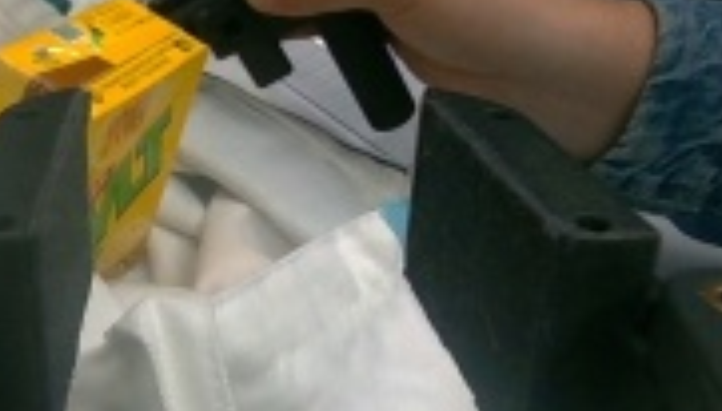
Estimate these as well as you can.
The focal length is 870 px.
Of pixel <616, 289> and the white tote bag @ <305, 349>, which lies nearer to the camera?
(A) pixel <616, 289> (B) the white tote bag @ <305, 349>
(A)

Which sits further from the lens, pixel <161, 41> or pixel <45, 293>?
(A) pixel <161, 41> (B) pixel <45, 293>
(A)

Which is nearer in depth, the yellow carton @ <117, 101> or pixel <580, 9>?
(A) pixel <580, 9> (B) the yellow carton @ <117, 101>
(B)

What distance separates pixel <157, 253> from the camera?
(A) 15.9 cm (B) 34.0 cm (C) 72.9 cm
(B)

